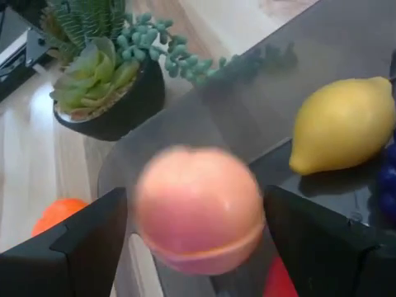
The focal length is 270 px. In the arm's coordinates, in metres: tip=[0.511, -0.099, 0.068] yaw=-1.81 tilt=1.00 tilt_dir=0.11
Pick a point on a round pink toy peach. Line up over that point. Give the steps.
Round pink toy peach: at (199, 206)
Where the gripper would land: (197, 196)
Error right in the picture ≈ 0.008 m
Error up in the picture ≈ -0.011 m
Picture right, in the arm's axes = (cos(yaw), sin(yaw)) = (cos(-1.81), sin(-1.81)) = (-0.237, -0.972)
Picture up, in the arm's axes = (-sin(yaw), cos(yaw)) = (0.972, -0.237)
Move = error right × picture right + error up × picture up = 0.008 × (-0.237, -0.972) + (-0.011) × (0.972, -0.237) = (-0.013, -0.005) m
Target = tip + move = (0.511, -0.099) + (-0.013, -0.005) = (0.498, -0.104) m
Length of the move = √((-0.013)² + (-0.005)²) = 0.014 m
Lined up already (within 0.02 m)? 0.014 < 0.02, so yes
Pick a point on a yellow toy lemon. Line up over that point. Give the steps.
Yellow toy lemon: at (342, 124)
Where the gripper would land: (197, 196)
Error right in the picture ≈ 0.063 m
Error up in the picture ≈ 0.036 m
Picture right, in the arm's axes = (cos(yaw), sin(yaw)) = (cos(-1.81), sin(-1.81)) = (-0.237, -0.972)
Picture up, in the arm's axes = (-sin(yaw), cos(yaw)) = (0.972, -0.237)
Move = error right × picture right + error up × picture up = 0.063 × (-0.237, -0.972) + 0.036 × (0.972, -0.237) = (0.020, -0.070) m
Target = tip + move = (0.511, -0.099) + (0.020, -0.070) = (0.531, -0.169) m
Length of the move = √(0.020² + (-0.070)²) = 0.073 m
Lined up already (within 0.02 m)? 0.073 ≥ 0.02, so no
